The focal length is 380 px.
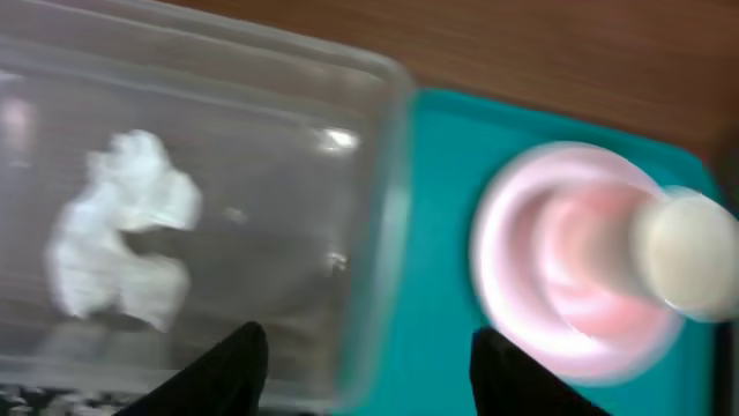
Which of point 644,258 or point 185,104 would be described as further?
point 185,104

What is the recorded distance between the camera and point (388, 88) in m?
0.202

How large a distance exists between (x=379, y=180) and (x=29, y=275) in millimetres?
253

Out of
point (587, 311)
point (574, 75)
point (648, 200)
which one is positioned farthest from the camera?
point (574, 75)

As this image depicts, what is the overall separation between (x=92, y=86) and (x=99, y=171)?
0.252 feet

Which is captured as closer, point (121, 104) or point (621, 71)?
point (121, 104)

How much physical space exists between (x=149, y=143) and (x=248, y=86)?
81mm

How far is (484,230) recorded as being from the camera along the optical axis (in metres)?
0.297

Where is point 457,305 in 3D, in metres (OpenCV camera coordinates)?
(0.070, 0.077, 0.300)

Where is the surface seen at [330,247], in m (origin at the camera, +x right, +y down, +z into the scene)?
(-0.030, 0.030, 0.286)

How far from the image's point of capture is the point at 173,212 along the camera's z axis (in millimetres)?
253

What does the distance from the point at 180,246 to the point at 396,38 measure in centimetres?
24.1

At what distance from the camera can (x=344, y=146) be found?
0.296 metres

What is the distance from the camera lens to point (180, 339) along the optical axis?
265 millimetres

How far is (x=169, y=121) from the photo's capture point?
28.0 centimetres

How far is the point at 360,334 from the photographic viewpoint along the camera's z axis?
279mm

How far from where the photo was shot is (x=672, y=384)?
31.8 cm
